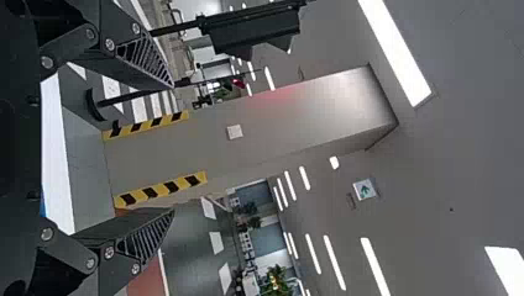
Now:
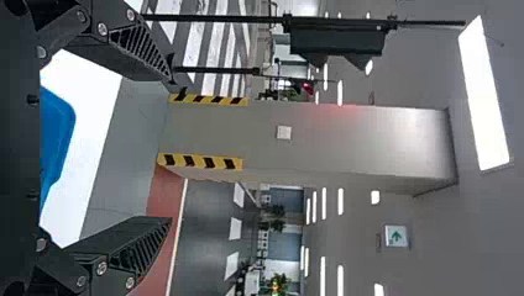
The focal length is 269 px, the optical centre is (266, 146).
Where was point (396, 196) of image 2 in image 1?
[351, 155]
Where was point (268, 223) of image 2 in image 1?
[245, 224]
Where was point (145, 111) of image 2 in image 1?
[82, 159]
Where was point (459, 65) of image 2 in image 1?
[365, 23]
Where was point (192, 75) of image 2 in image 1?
[119, 106]
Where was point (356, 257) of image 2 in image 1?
[336, 221]
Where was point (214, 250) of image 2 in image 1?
[204, 270]
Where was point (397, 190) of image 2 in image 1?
[351, 149]
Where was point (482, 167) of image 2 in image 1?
[413, 103]
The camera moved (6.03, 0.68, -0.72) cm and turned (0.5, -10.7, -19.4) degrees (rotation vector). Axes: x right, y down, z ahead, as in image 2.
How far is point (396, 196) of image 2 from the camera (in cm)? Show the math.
Match in image 1: (351, 155)
Lens distortion: small
Corrected for the turn = (351, 155) rotated by (-0.5, 10.7, 19.4) degrees = (400, 197)
Parallax in x = 400 - 396 = 4 px, too small to triangulate
Estimated depth ≈ 349.4 cm
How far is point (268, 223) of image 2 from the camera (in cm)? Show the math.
Match in image 1: (245, 224)
Lens distortion: small
Corrected for the turn = (245, 224) rotated by (-0.5, 10.7, 19.4) degrees = (269, 223)
Parallax in x = 269 - 268 = 1 px, too small to triangulate
Estimated depth ≈ 1184.5 cm
